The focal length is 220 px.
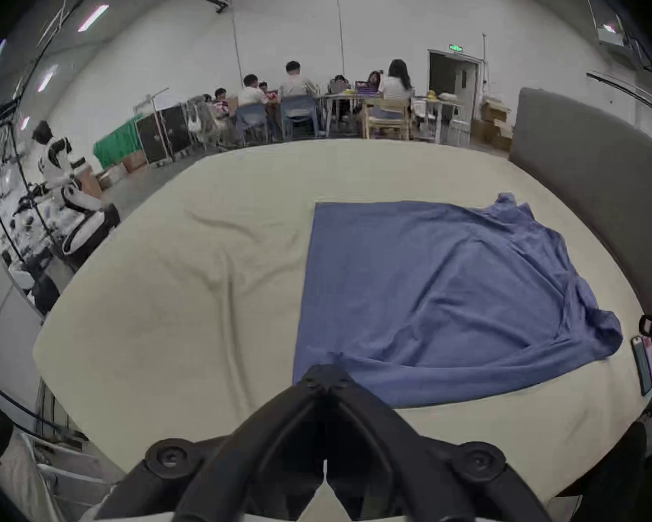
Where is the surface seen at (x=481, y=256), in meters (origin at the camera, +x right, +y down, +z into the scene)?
(0.304, -0.013, 0.371)

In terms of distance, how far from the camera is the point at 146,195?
2.477m

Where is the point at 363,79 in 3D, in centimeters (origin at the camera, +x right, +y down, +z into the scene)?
(87.4, -431.6, 413.1)

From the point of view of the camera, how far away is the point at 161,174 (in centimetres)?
332.4

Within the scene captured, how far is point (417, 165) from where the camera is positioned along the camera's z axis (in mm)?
753

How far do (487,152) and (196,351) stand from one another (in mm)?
4828

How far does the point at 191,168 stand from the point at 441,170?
49.10 inches

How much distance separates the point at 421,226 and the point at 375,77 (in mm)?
3350

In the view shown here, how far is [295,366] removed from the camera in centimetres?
25.5

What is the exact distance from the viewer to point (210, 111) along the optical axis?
2.650 m

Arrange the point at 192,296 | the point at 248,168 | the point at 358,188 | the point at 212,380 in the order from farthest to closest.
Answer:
the point at 248,168 > the point at 358,188 > the point at 192,296 > the point at 212,380

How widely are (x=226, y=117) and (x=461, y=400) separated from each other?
424.5 cm

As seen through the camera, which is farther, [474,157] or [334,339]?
[474,157]

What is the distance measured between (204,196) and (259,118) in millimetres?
2850

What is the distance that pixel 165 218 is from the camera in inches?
23.64

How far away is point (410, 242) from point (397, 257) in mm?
53

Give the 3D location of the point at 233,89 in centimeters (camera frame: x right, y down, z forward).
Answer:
(-236.1, -443.8, 432.8)

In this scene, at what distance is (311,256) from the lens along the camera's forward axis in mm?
403

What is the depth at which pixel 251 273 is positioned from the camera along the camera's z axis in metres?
0.382

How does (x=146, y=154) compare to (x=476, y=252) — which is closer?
(x=476, y=252)

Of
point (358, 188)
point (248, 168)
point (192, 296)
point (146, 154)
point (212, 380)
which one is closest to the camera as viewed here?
point (212, 380)

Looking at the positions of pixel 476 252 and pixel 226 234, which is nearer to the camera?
pixel 476 252

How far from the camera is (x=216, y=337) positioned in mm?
288
